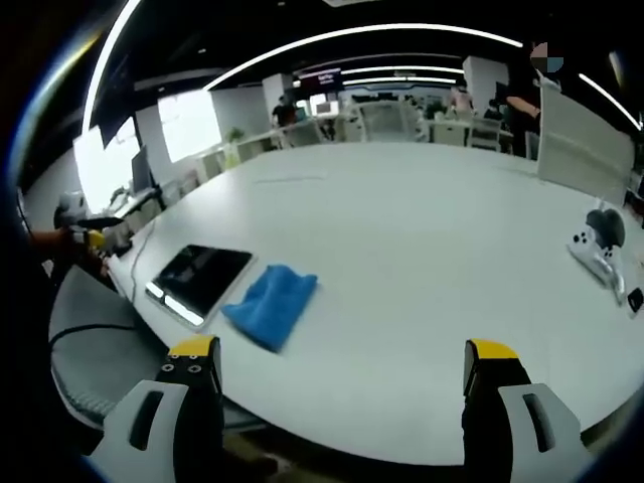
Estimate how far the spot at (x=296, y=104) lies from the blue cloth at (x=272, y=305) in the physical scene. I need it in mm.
4456 millimetres
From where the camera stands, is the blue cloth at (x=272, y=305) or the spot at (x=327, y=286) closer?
the blue cloth at (x=272, y=305)
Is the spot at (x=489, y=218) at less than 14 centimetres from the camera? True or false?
false
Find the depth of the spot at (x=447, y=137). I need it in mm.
2154 millimetres
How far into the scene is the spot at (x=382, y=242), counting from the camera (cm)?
32.3 centimetres
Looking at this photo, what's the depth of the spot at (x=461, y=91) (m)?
2.591 metres
